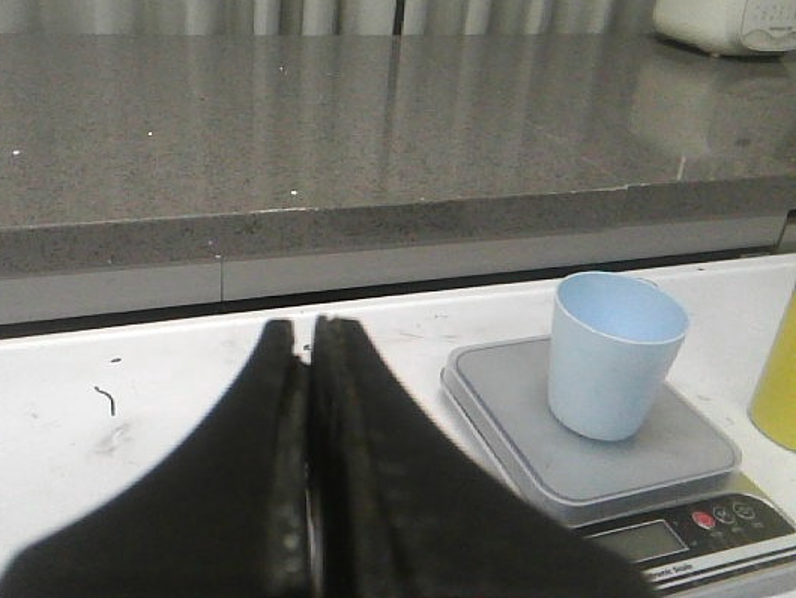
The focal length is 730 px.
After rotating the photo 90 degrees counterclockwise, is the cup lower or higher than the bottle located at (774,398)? lower
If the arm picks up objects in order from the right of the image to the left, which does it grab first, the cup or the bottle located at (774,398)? the bottle
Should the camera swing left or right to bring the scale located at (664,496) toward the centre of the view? right
